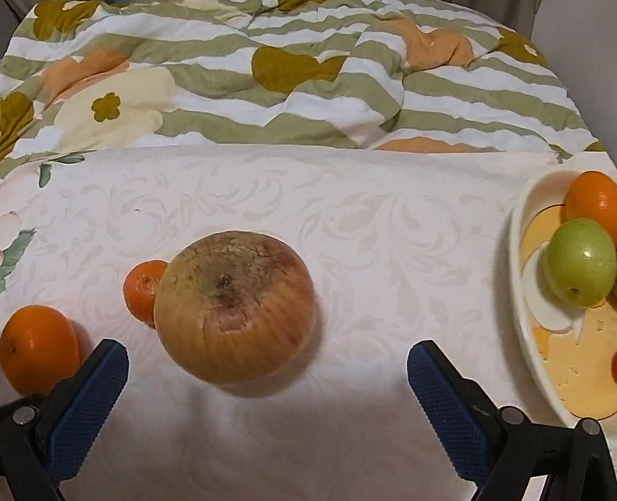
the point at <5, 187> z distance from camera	23.4 centimetres
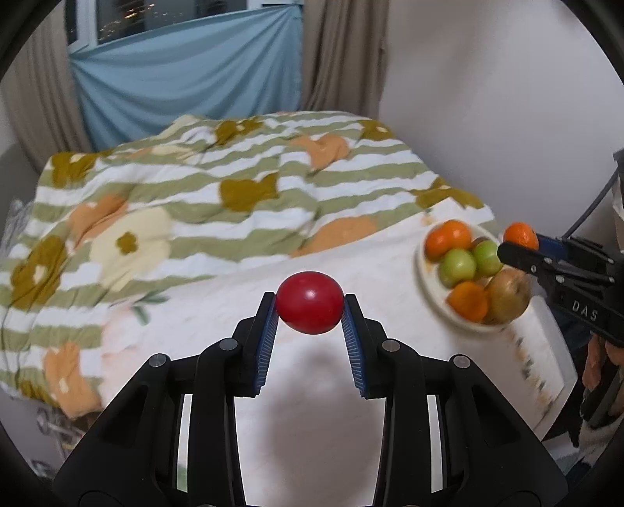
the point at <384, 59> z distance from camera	99.6 centimetres
